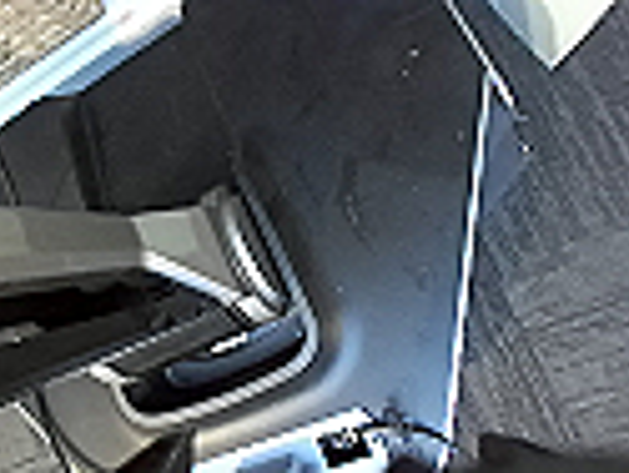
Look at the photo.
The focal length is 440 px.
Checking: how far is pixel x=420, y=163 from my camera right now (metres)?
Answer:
0.395
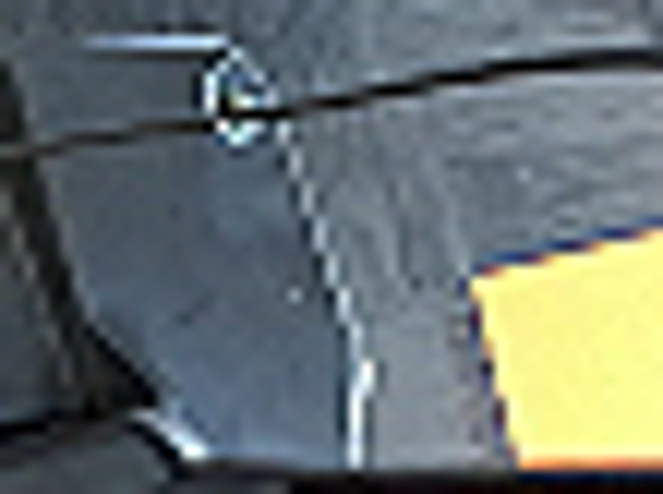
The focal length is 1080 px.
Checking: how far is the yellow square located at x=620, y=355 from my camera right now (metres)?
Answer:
1.619
